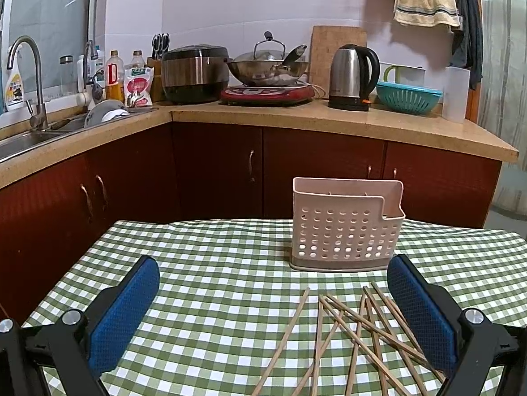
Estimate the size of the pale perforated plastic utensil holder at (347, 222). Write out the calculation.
Real size ≈ 15.7 cm
Edge pixels: (346, 271), (349, 179)
Size in the image = √((349 - 346)² + (271 - 179)²) = 92 px
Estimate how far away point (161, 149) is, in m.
0.918
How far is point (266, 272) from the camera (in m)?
0.449
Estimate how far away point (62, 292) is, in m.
0.342
